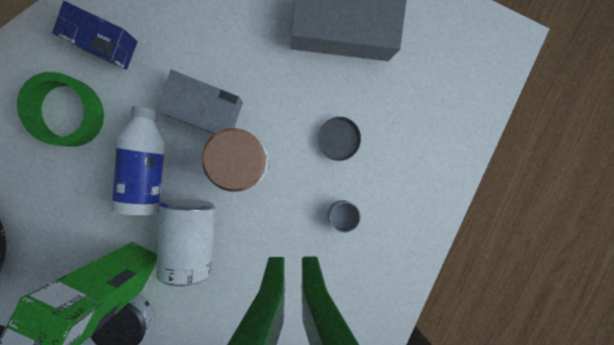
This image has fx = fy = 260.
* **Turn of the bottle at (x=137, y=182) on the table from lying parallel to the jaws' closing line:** 82°
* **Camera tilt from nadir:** 6°
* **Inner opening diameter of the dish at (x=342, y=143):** 2.6 inches
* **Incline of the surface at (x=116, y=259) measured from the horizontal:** 90°
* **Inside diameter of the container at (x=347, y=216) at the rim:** 1.8 inches
